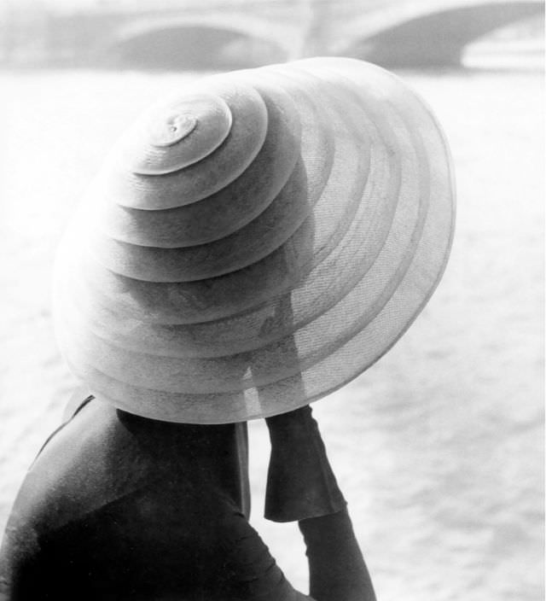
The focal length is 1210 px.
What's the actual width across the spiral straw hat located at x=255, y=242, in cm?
46.5 cm
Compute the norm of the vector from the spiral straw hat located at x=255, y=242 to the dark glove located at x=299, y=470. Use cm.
30.3 cm
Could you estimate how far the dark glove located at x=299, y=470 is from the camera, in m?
1.401 m
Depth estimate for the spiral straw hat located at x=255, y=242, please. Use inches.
49.0 in
